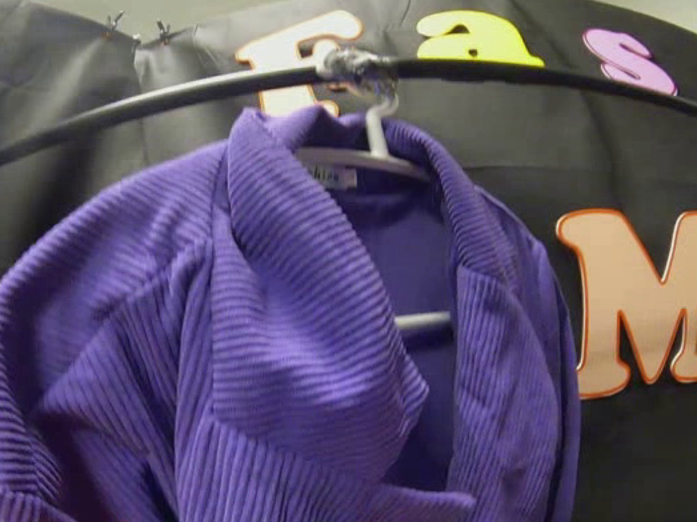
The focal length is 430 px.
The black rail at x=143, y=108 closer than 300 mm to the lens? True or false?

true

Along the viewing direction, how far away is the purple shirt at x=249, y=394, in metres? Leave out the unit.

0.11

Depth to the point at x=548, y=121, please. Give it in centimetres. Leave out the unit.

60

